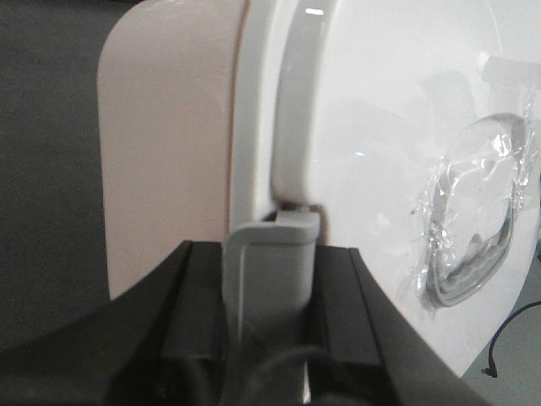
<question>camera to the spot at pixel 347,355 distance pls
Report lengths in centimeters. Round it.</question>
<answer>~7 centimeters.</answer>
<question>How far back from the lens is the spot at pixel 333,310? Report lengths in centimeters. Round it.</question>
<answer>~8 centimeters.</answer>
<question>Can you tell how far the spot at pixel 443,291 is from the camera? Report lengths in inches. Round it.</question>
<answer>~8 inches.</answer>
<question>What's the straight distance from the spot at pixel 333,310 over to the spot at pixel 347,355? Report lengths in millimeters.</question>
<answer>~12 millimeters.</answer>
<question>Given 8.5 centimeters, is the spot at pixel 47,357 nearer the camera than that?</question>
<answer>Yes.</answer>
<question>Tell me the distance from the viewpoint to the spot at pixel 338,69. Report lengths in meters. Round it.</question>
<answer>~0.11 meters.</answer>
